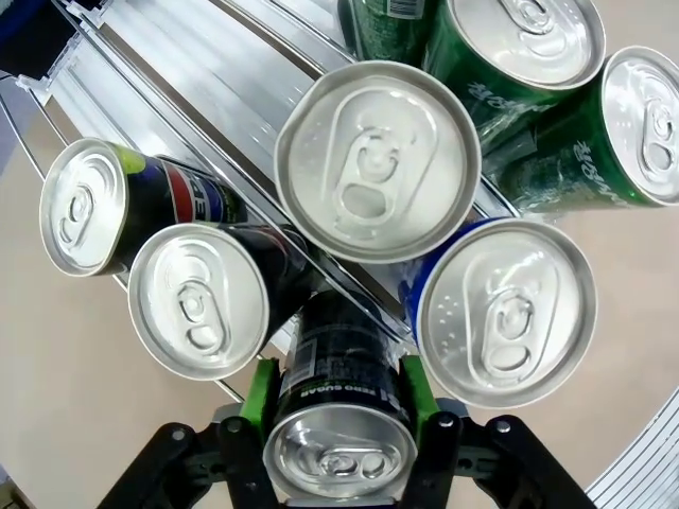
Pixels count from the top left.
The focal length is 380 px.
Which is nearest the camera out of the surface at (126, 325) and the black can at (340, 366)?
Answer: the black can at (340, 366)
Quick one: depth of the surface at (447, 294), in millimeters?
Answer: 92 mm
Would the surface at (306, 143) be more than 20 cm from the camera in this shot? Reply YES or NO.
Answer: NO
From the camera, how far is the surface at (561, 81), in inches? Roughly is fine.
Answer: 3 in
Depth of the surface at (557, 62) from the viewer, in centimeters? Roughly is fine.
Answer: 9 cm
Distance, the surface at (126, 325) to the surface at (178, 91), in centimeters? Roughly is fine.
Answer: 18 cm
